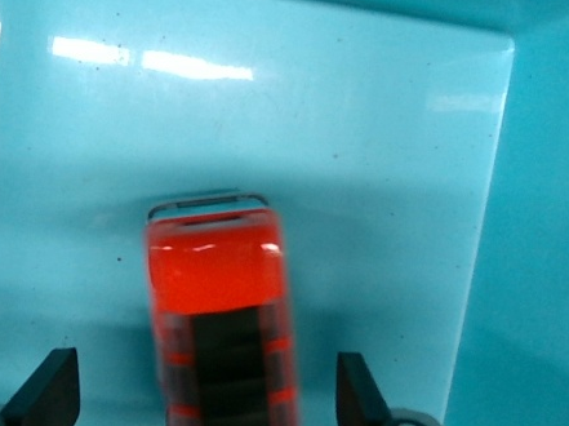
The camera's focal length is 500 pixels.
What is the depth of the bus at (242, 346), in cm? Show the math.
Actual size ≈ 4.6 cm
Opposite edges: (156, 355), (292, 342)
Apparent size = √((292 − 156)² + (355 − 342)²) = 137 px
Distance from the camera = focal length × actual size ÷ apparent size = 500 × 4.6 ÷ 137 = 16.8 cm
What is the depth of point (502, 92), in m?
0.220
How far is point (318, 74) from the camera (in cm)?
21.2
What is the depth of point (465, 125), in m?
0.221
